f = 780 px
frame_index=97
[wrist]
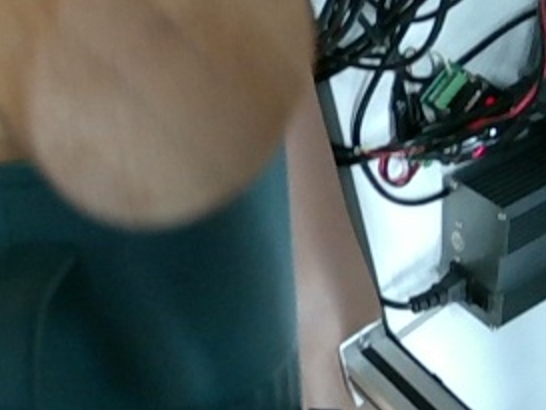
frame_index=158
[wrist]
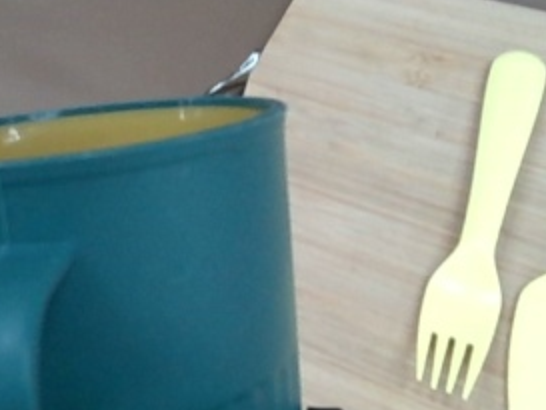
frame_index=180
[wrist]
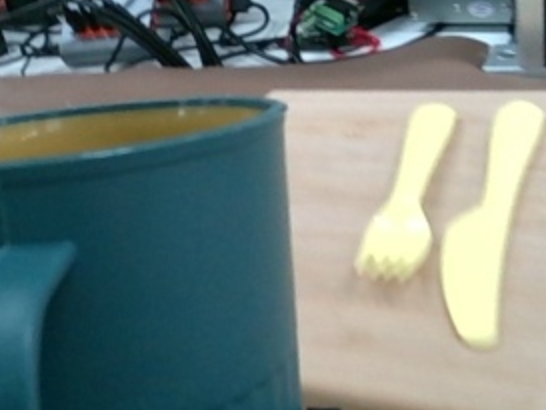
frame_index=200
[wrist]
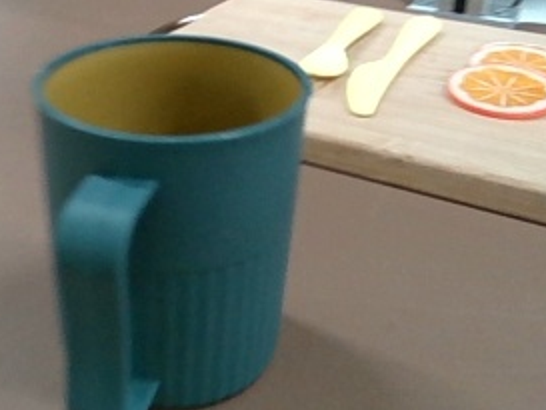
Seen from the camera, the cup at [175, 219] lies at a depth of 202 millimeters.
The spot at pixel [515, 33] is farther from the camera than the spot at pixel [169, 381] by 322 millimeters.
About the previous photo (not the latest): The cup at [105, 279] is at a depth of 104 millimeters.
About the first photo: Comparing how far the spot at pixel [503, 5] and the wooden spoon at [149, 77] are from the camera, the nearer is the wooden spoon at [149, 77].
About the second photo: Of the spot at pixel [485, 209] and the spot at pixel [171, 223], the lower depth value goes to the spot at pixel [171, 223].
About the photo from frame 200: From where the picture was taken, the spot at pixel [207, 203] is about 203 millimeters away.
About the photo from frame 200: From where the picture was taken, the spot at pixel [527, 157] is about 386 millimeters away.
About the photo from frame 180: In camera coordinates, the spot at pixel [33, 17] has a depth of 874 millimeters.
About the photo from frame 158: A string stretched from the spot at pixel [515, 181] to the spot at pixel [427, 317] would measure 67 millimeters.
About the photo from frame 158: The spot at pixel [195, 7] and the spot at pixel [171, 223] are 324 millimeters apart.
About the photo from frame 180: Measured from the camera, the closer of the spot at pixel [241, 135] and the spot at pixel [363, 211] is the spot at pixel [241, 135].
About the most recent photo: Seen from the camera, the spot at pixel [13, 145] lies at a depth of 394 millimeters.
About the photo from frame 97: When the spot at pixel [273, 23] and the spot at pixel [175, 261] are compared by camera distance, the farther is the spot at pixel [175, 261].
